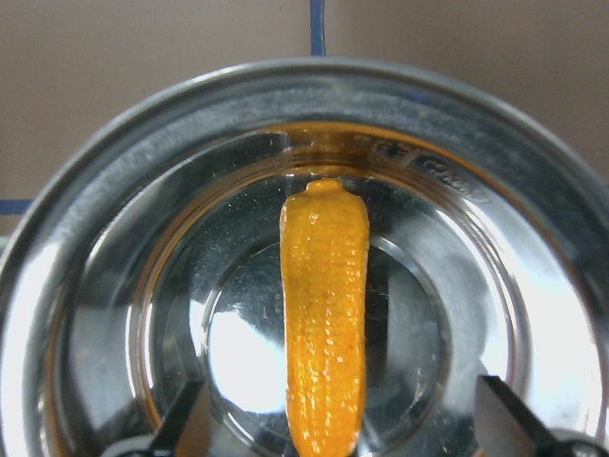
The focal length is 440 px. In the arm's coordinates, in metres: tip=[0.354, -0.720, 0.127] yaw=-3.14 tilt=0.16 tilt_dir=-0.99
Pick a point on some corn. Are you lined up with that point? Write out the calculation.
Corn: pixel (324, 218)
Where the gripper would land: (342, 358)
Offset right in the picture ≈ -0.007 m
Offset up in the picture ≈ 0.065 m
Picture right, in the arm's axes = (cos(yaw), sin(yaw)) = (cos(-3.14), sin(-3.14)) = (-1.000, -0.002)
Picture up, in the arm's axes = (-sin(yaw), cos(yaw)) = (0.002, -1.000)
Move = offset right × picture right + offset up × picture up = -0.007 × (-1.000, -0.002) + 0.065 × (0.002, -1.000) = (0.007, -0.065) m
Target = tip + move = (0.354, -0.720) + (0.007, -0.065) = (0.361, -0.785) m
Distance to move = √(0.007² + (-0.065)²) = 0.065 m
Lined up (within 0.02 m)? 0.065 ≥ 0.02, so no
